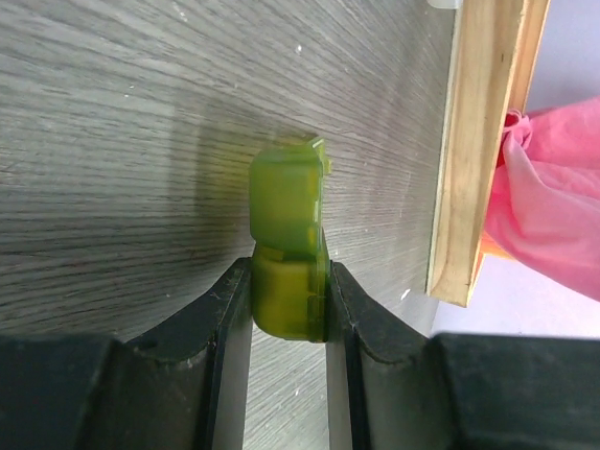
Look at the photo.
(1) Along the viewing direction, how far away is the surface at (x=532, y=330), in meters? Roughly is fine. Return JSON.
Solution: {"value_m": 0.69}
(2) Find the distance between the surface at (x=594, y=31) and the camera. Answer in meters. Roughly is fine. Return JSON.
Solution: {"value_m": 0.63}
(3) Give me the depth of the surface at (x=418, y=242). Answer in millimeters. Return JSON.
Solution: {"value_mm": 435}
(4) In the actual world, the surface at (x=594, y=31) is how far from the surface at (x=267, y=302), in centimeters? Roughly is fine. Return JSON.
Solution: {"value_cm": 76}
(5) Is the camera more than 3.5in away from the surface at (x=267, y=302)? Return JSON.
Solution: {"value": true}
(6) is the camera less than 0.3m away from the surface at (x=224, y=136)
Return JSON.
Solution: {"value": true}
